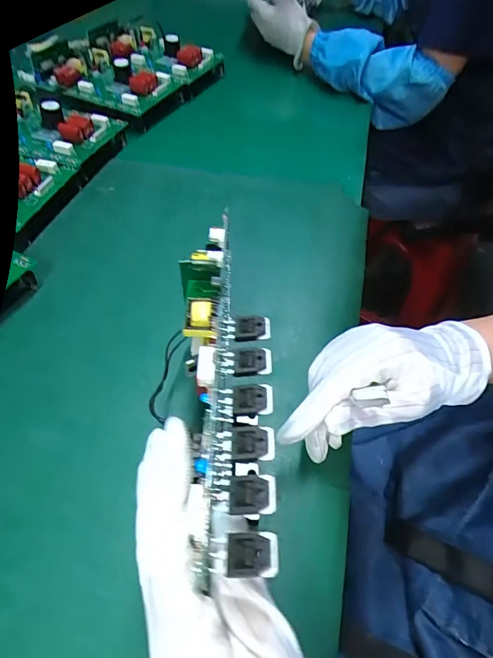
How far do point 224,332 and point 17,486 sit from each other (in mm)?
195

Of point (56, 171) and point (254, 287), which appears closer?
point (254, 287)

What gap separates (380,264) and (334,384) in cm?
129.0

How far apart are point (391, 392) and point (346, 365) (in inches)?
1.40

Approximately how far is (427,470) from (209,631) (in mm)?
320

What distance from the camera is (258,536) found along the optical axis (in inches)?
6.56

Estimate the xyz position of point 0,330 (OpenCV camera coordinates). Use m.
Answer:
(-0.221, 0.001, 0.369)

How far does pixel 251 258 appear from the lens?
460 millimetres

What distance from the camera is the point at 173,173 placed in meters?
0.534

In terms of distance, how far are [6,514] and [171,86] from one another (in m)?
0.587

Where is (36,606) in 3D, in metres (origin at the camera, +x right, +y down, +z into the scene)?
(-0.126, 0.166, 0.247)

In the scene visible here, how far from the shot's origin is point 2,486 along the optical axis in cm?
29.2

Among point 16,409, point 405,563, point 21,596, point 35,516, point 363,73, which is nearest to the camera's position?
point 21,596

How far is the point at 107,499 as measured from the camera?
0.946 ft

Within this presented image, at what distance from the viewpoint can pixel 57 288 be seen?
0.397m

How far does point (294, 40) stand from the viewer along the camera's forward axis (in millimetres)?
689

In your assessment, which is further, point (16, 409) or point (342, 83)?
point (342, 83)

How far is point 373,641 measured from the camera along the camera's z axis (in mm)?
318

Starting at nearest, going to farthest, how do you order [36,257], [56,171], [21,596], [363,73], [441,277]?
[21,596], [36,257], [56,171], [363,73], [441,277]

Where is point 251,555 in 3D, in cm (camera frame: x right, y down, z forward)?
(0.2, 8.9, 16.2)

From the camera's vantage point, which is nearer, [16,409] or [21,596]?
[21,596]

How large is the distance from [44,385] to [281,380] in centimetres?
19.5

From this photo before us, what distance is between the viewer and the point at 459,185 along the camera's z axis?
0.790 metres
